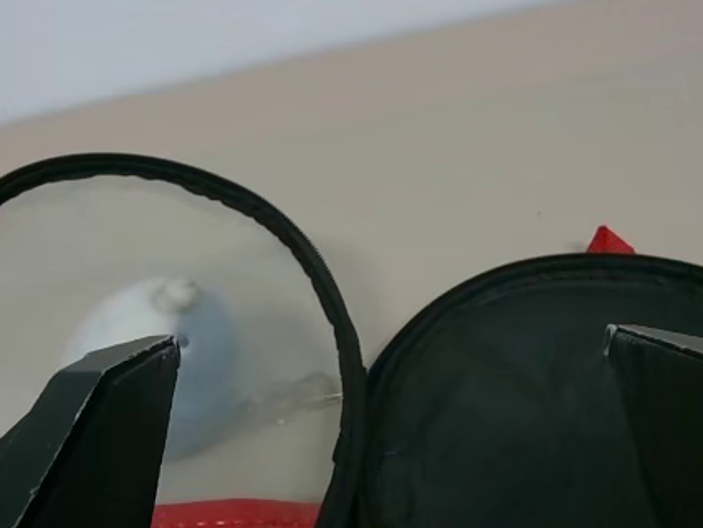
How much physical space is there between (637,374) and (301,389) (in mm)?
194

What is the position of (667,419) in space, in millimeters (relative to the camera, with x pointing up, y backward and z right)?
(-21, -88, 42)

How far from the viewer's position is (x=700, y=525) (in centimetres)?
8.0

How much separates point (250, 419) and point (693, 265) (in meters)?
0.20

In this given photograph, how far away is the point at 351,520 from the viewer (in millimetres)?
210

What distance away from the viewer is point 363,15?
0.60 m

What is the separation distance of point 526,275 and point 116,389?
24.0 cm

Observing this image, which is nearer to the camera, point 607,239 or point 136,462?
point 136,462

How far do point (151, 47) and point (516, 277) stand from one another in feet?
1.47

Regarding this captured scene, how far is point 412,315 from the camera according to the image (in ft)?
0.99

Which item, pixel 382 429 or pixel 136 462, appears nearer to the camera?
pixel 136 462

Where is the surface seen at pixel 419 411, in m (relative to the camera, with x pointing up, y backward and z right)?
(-0.056, -0.250, 0.026)

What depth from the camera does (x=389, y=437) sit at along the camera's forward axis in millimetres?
241

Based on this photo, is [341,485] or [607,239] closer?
[341,485]

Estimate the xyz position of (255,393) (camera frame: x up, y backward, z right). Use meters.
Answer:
(-0.051, -0.257, -0.039)

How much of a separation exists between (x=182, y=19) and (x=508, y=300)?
17.42 inches

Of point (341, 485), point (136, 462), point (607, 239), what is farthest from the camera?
point (607, 239)

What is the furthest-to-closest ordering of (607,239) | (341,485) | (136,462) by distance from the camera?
(607,239), (341,485), (136,462)

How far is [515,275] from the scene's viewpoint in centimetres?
29.1

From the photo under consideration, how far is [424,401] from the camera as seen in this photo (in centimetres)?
25.3

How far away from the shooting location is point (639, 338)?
0.321 ft

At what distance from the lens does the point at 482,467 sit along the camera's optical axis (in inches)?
9.12
